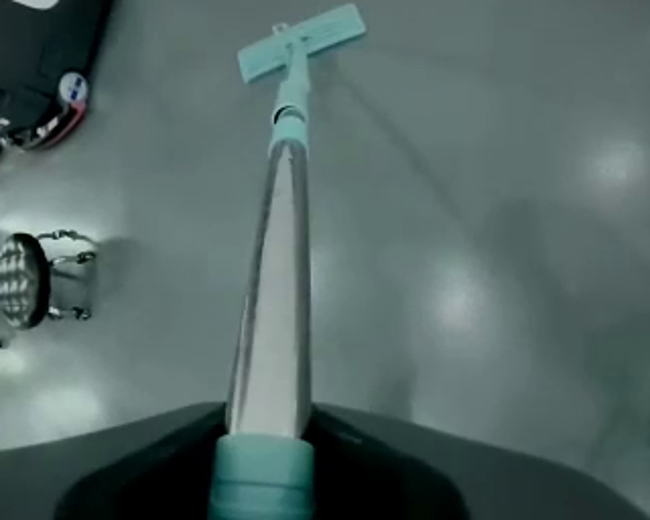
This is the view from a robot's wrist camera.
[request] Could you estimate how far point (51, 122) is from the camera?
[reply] Point (51, 122) lies at roughly 83.3 cm from the camera.
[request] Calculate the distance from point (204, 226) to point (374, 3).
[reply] The straight-line distance between point (204, 226) and point (374, 3) is 80.0 cm.
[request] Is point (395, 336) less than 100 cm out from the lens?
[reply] yes
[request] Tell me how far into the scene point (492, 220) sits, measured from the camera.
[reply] The distance between the camera and point (492, 220) comes out to 66.9 cm.
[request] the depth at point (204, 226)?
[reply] The picture puts point (204, 226) at a depth of 81.2 cm.
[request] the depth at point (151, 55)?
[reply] From the lens, point (151, 55) is about 85.8 cm away.
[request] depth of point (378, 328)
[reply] The camera sees point (378, 328) at a depth of 72.0 cm.
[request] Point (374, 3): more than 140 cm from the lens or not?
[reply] no
